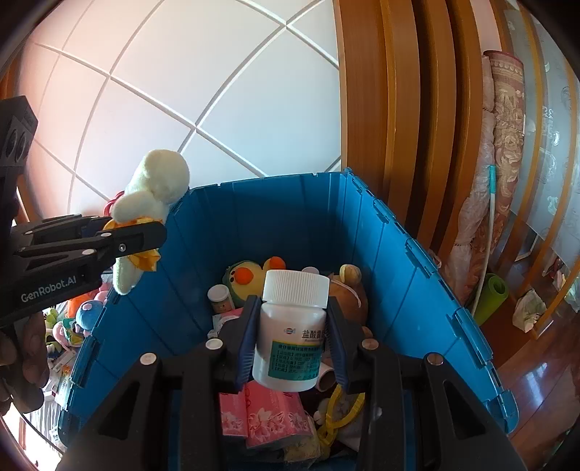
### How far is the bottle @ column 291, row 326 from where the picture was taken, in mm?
96 mm or so.

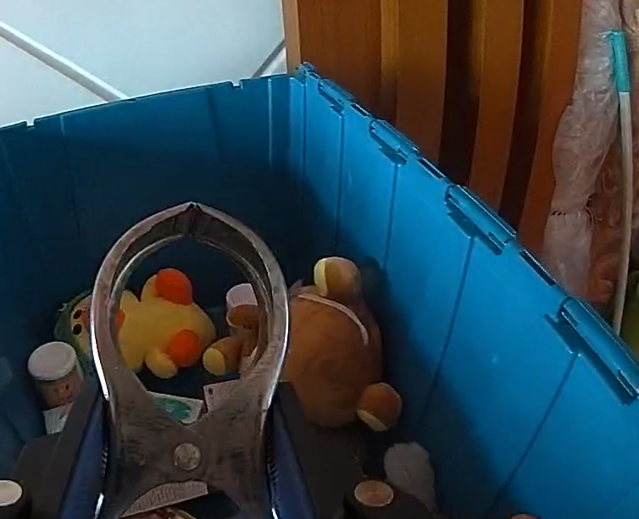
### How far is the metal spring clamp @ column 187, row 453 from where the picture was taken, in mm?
106 mm or so.

